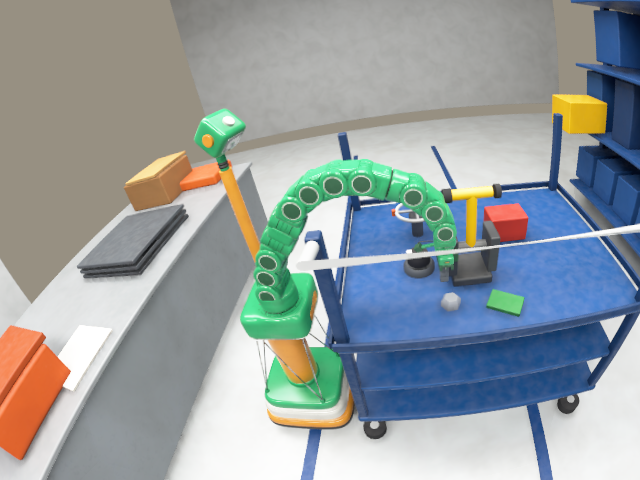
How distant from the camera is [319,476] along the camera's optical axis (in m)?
1.395

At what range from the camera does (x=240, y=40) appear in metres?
6.351

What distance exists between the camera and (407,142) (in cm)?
514.6

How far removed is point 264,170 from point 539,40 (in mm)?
6786

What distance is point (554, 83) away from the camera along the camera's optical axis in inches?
223.59

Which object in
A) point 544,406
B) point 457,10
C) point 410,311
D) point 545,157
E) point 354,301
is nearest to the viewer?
point 410,311

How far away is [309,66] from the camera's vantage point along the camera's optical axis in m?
6.566

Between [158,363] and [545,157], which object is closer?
[158,363]

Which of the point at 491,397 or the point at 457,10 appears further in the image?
the point at 457,10

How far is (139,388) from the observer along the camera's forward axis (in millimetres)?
1435

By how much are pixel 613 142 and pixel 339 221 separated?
9.345 feet

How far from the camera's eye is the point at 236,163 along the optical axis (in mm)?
6321

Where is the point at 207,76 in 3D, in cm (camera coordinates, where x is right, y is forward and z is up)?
(-273.7, 692.6, 397.8)

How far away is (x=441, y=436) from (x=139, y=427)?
5.280 ft

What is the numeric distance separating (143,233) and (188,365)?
0.940 m

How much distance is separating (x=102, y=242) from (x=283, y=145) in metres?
4.991

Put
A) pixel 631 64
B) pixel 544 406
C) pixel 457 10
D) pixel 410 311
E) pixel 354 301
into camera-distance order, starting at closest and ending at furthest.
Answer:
1. pixel 410 311
2. pixel 354 301
3. pixel 544 406
4. pixel 631 64
5. pixel 457 10

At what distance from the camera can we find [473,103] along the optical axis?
644.0cm

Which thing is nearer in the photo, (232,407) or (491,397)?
(491,397)

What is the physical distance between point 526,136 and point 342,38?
427.0 cm

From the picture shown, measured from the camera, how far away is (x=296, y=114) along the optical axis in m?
7.269

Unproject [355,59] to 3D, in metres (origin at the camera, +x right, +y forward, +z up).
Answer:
(0.775, 6.341, 3.939)

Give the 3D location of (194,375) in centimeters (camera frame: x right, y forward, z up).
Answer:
(-83.2, 192.5, -89.9)
